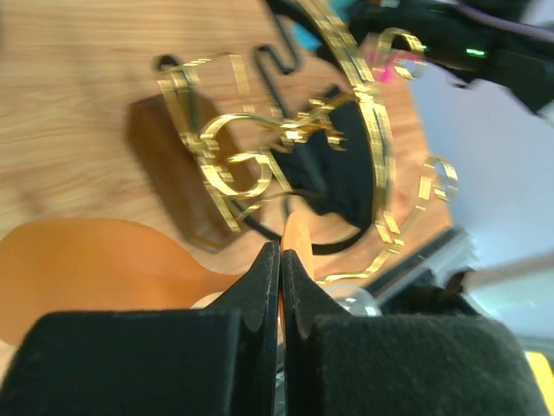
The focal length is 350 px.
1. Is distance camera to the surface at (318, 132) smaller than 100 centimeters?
yes
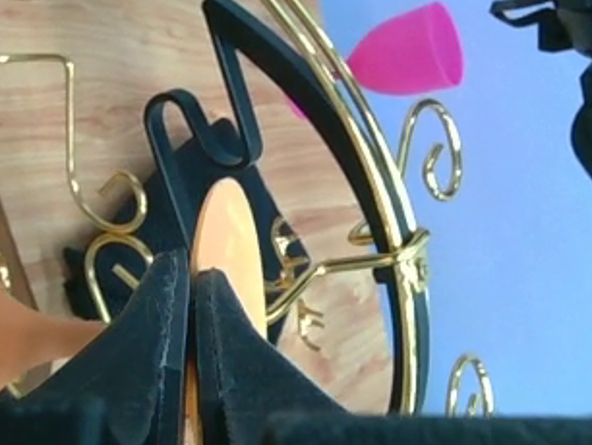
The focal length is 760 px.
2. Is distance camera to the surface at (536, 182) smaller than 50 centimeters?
no
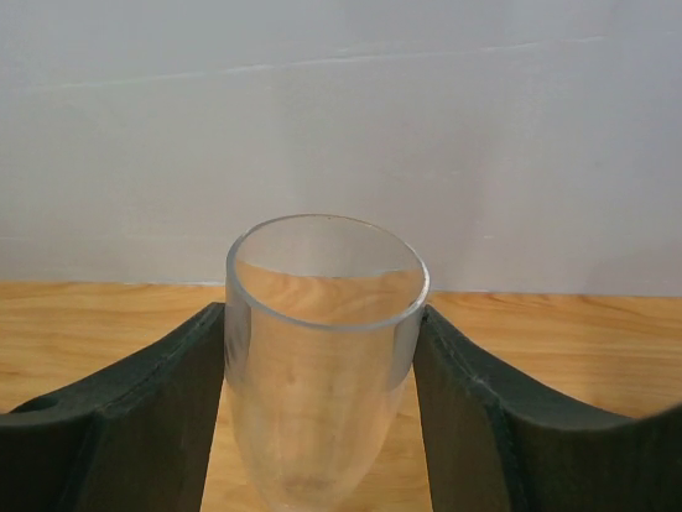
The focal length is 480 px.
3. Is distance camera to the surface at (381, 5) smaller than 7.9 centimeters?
no
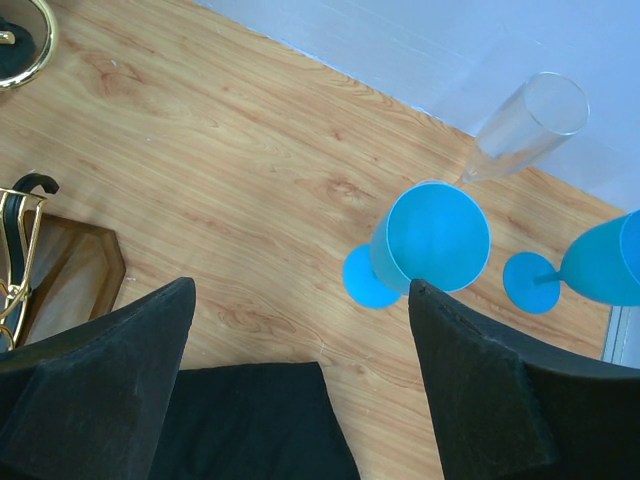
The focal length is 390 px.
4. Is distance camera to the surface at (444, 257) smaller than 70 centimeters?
yes
